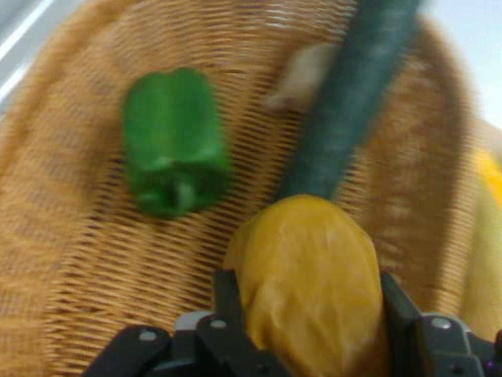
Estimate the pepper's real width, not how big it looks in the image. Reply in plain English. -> From the image, the width of the pepper is estimated at 6 centimetres.
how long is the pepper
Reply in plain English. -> The real-world length of the pepper comes to approximately 9 centimetres.
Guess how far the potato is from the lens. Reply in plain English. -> Measured from the camera, the potato is 16 centimetres away.
